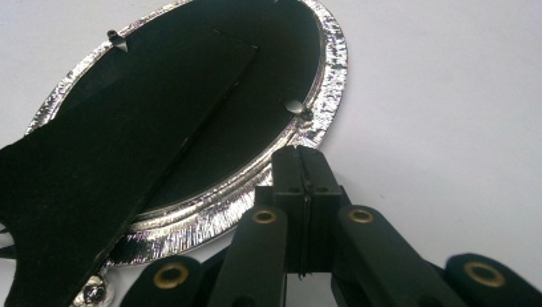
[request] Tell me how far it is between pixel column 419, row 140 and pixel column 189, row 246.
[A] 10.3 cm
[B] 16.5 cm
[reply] A
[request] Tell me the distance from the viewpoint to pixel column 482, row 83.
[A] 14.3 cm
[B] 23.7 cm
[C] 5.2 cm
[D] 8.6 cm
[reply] A
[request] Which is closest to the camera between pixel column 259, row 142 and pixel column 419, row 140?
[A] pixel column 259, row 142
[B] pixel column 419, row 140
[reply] A
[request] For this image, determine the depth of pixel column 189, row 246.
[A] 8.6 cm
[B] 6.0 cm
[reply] A
